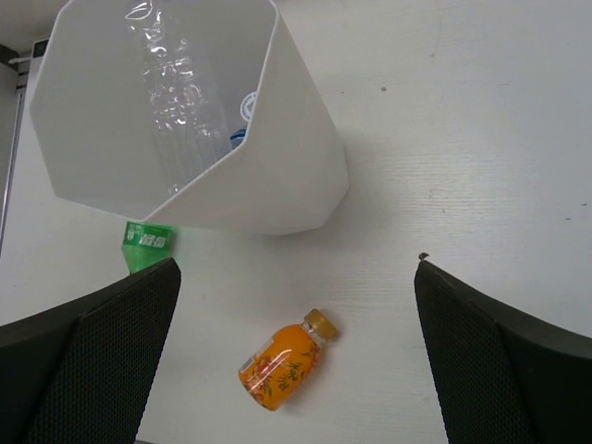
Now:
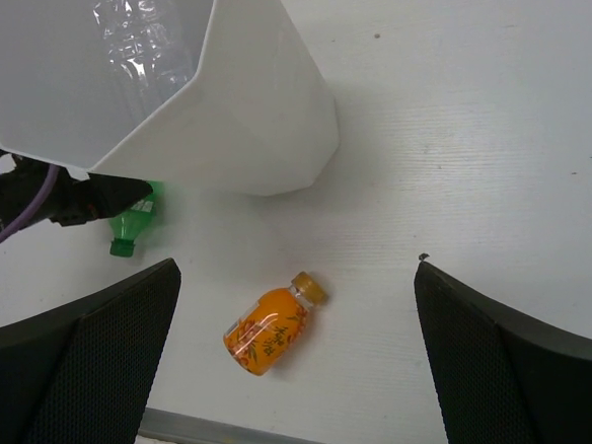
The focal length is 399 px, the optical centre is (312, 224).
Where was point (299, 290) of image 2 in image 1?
[312, 326]
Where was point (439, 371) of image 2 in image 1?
on the gripper
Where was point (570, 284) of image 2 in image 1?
[568, 322]
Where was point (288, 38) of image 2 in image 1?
[312, 100]
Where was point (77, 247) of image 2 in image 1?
[89, 282]
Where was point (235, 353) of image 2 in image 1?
[251, 388]
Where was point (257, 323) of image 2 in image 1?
[273, 359]
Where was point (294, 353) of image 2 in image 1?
[305, 388]
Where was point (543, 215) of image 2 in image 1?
[541, 257]
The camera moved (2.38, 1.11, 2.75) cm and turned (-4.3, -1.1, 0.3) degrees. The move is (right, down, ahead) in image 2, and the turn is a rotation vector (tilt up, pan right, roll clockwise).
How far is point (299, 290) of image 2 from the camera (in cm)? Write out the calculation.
Same point in image 1: (312, 326)
Lens distortion: small
Corrected for the turn = (312, 326) rotated by (4.3, 1.1, -0.3) degrees = (320, 295)
Parallax in x = 320 - 299 = 21 px
Pixels from centre = 320 - 312 = 8 px
Depth = (focal length * move right - pixels from centre * move ahead) / parallax = (399 * 2.38 - 8 * 2.75) / 21 = (949.62 - 22) / 21 = 927.62 / 21 = 44.2 cm
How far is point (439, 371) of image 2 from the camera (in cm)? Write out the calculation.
Same point in image 1: it moves with the camera, so can't triangulate
Depth ~ 12.1 cm
